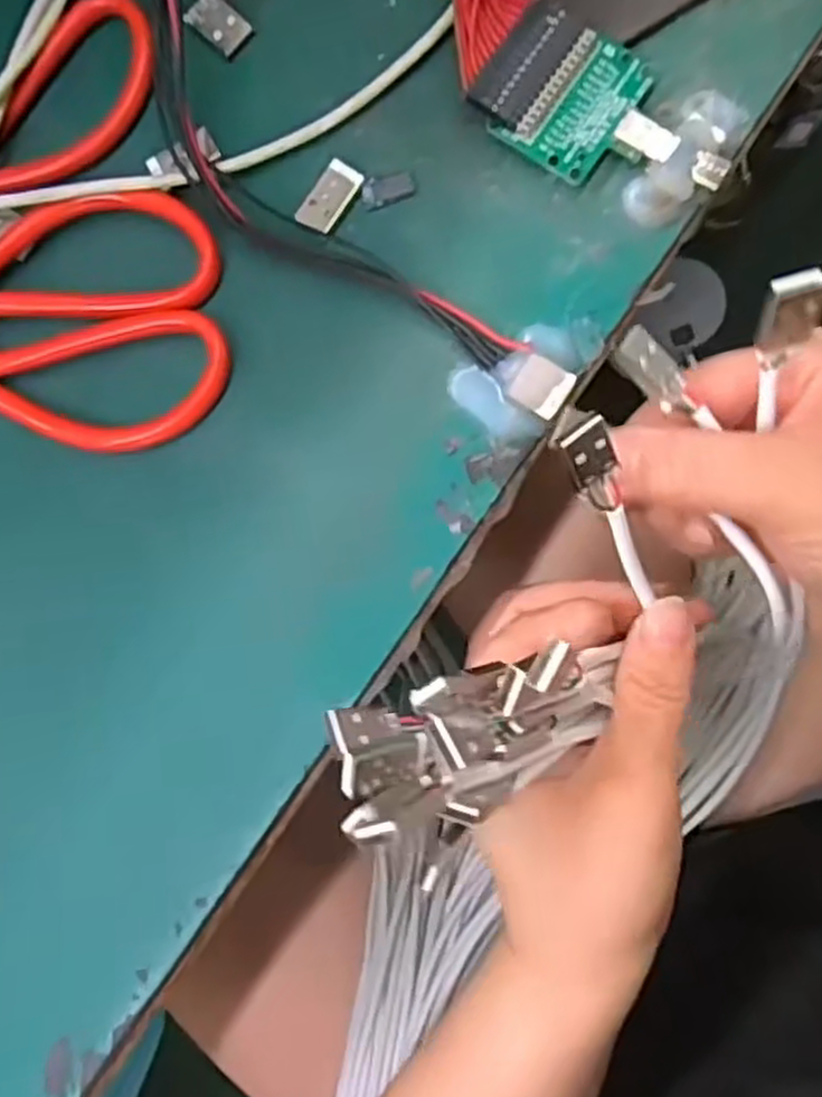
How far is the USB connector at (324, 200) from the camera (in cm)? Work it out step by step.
Edge pixels: (351, 166), (309, 228)
Physical span: about 2.2 cm
Span in pixels = sqrt((351 - 309)^2 + (228 - 166)^2) = 75 px
Focal length: about 840 px
Depth = focal length * physical span / span in pixels = 840 * 2.2 / 75 = 24.6 cm
